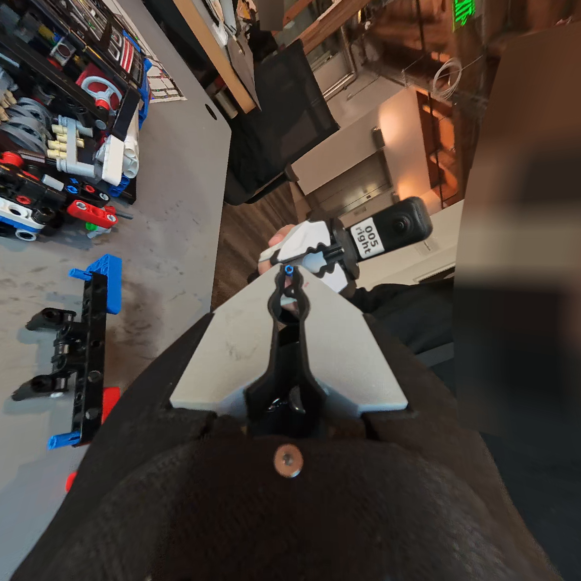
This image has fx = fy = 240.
Input: What depth would a depth sensor at the camera report for the surface at (415, 383)? Tell me briefly.
Output: Roughly 6.9cm.
Input: Camera distance of the surface at (263, 199)? Tell me briefly.
Output: I'd estimate 310.5cm.
Input: Estimate the real-world distance between the surface at (341, 404) and the surface at (322, 7). Tell me briefly.
Output: About 765.7cm apart.
Input: Estimate depth: the surface at (341, 404). Tell me briefly.
Output: Roughly 6.5cm from the viewpoint.
Input: In three-dimensional space, how far apart are the surface at (6, 101) and the surface at (263, 199)? Tell me briefly.
Output: About 316.6cm apart.
Input: How far into the scene is the surface at (403, 34), counting from the camera? Tell me briefly.
Output: I'd estimate 431.6cm.
Input: Range to the surface at (1, 461)? Tell me briefly.
Output: Roughly 9.6cm.
